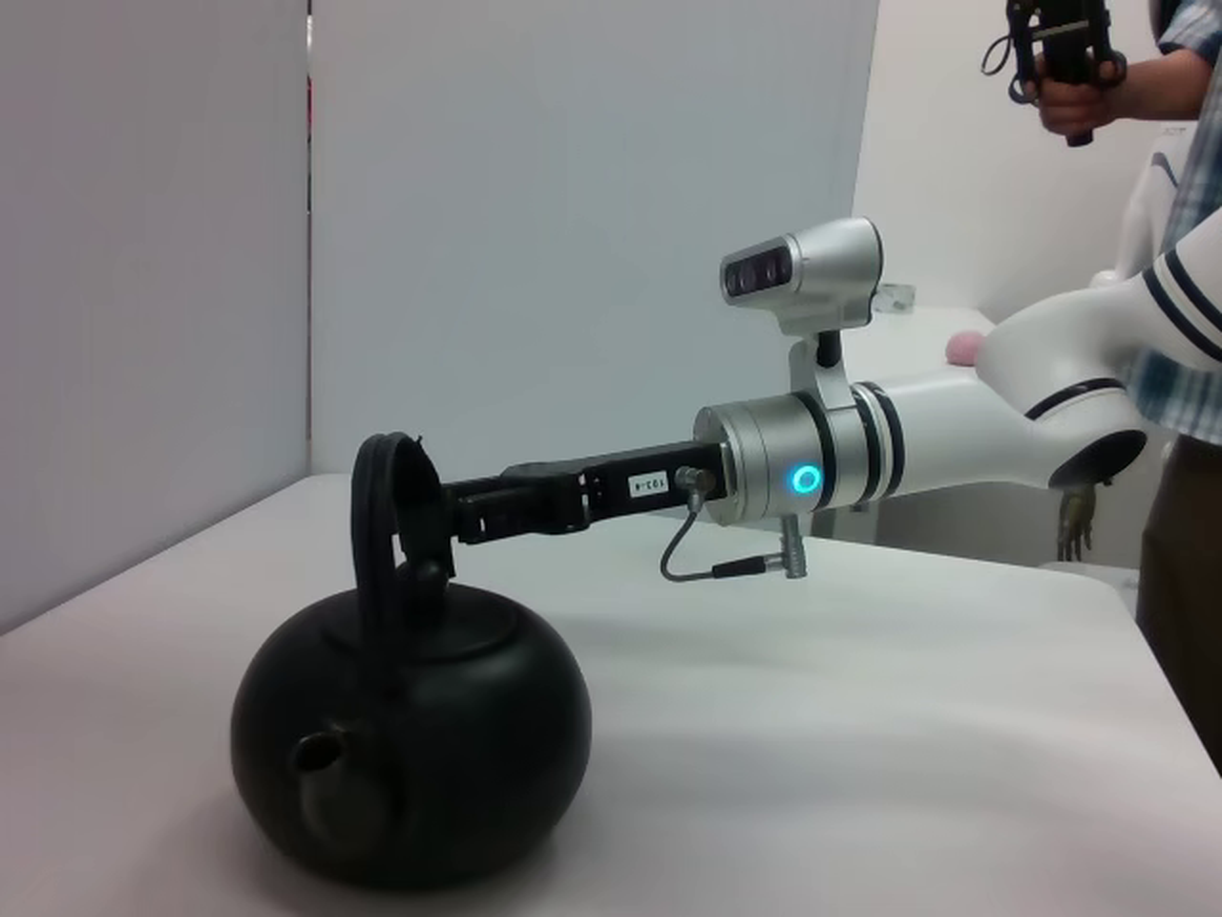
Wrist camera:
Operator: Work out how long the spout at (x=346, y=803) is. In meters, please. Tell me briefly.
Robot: The actual length of the spout at (x=346, y=803) is close to 0.043 meters.
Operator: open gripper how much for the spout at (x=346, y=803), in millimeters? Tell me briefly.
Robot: The true width of the spout at (x=346, y=803) is 28 millimeters.
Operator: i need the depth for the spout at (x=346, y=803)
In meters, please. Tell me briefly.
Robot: The estimated depth of the spout at (x=346, y=803) from the camera is 0.377 meters.
